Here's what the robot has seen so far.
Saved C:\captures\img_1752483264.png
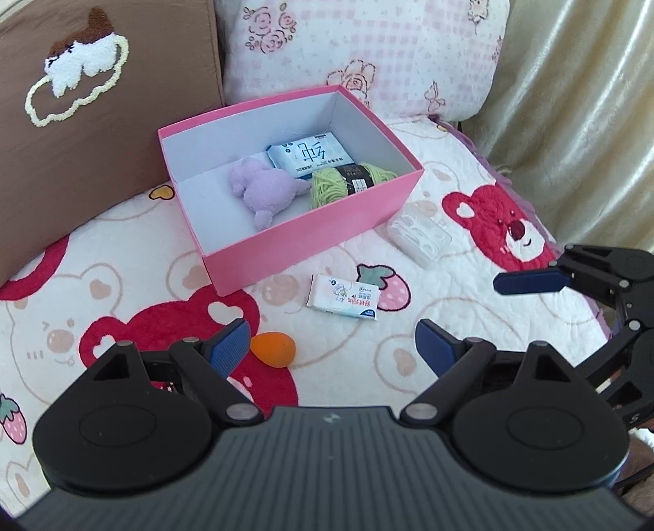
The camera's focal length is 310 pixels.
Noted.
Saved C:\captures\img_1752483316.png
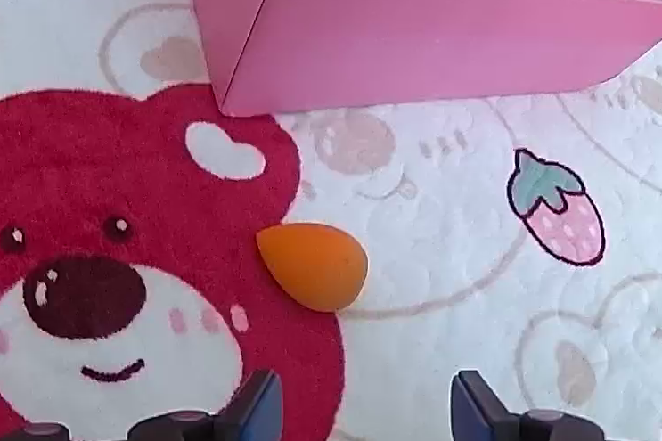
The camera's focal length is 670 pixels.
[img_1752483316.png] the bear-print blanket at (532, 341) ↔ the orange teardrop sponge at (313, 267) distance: 13 cm
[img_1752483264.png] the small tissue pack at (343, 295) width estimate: 4 cm
